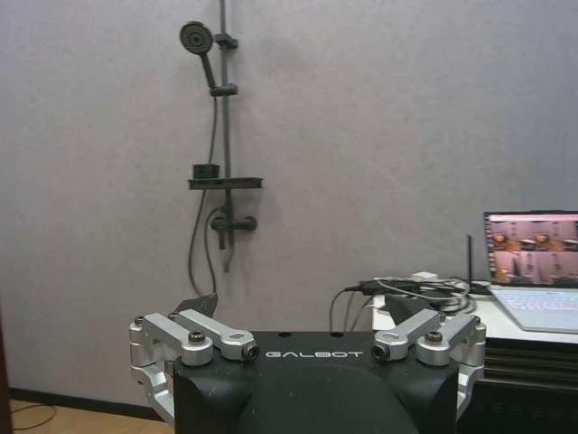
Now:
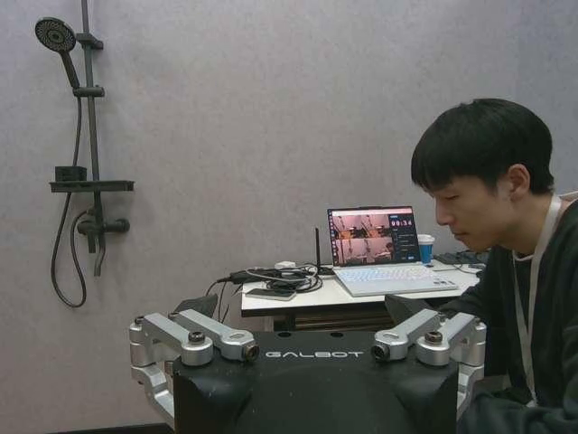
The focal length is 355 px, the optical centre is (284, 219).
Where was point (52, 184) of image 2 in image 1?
[190, 182]
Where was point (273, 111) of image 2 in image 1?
[415, 96]
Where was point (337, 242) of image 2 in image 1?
[496, 254]
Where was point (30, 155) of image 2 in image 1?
[174, 154]
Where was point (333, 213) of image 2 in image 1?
[492, 218]
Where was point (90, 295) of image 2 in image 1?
[220, 290]
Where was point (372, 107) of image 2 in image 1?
[553, 79]
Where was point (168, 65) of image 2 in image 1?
[299, 56]
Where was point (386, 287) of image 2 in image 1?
[577, 322]
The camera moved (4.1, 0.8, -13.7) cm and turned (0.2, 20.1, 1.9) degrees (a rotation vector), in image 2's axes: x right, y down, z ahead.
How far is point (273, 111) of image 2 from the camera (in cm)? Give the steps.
Match in image 1: (415, 96)
Lens distortion: small
Without the rotation = (415, 96) rotated by (-0.2, -20.1, -1.9) degrees = (281, 103)
Shift in x = 281 - 273 = 8 px, too small to triangulate
Depth ≈ 148.9 cm
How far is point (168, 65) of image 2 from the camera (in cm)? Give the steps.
Match in image 1: (299, 56)
Lens distortion: small
Without the rotation = (299, 56) rotated by (-0.2, -20.1, -1.9) degrees = (165, 51)
Shift in y = 51 - 65 = -14 px
Pixels from centre = 51 - 219 = -168 px
Depth = (focal length × move down - pixels from centre × move ahead) / shift = (355 × 0.8 - (-168) × (-13.7)) / (-14) = (284 - 2301.6) / (-14) = -2017.6 / (-14) = 144.1 cm
